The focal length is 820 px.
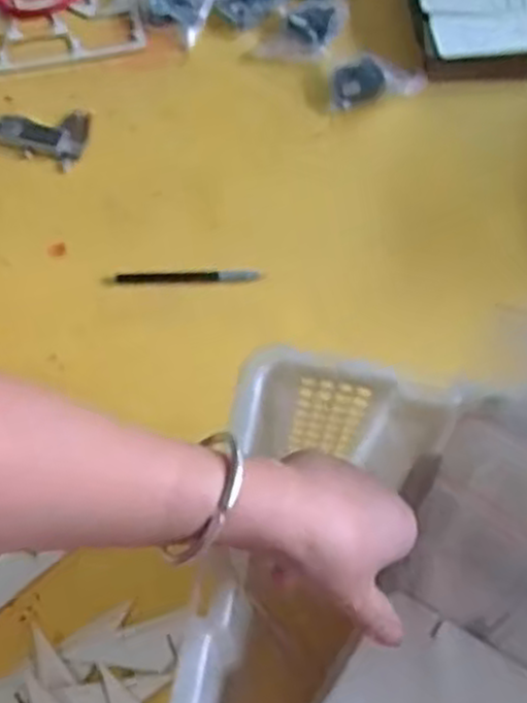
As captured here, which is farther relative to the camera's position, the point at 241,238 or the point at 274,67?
the point at 274,67

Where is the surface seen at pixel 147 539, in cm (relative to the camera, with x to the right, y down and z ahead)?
(-5.3, 8.6, 37.6)

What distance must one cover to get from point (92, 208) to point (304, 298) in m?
0.215

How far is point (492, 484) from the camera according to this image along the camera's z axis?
1.645 ft

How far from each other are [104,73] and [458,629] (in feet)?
2.033

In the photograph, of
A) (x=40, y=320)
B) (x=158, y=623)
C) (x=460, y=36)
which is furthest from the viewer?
(x=460, y=36)

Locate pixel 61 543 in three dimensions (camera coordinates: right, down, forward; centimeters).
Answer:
(-9.0, 8.6, 36.4)

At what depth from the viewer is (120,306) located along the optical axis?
71.5cm

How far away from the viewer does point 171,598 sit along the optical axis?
1.961ft

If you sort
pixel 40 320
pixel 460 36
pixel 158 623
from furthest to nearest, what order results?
pixel 460 36 > pixel 40 320 > pixel 158 623

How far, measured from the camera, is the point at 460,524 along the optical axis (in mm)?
506

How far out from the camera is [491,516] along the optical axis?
50.1 cm

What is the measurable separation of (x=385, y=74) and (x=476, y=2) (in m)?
0.120

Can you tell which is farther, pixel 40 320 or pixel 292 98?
pixel 292 98

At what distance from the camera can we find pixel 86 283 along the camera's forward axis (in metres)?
0.723

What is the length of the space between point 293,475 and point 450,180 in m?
0.427

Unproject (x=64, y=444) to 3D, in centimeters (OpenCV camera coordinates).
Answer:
(-8.4, 4.0, 34.5)

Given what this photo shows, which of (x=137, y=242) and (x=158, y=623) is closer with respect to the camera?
(x=158, y=623)

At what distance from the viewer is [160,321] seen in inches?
28.01

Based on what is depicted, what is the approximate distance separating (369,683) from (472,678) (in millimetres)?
64

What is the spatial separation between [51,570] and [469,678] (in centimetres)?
30.4

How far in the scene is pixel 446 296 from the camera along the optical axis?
0.718 meters

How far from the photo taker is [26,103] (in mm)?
802
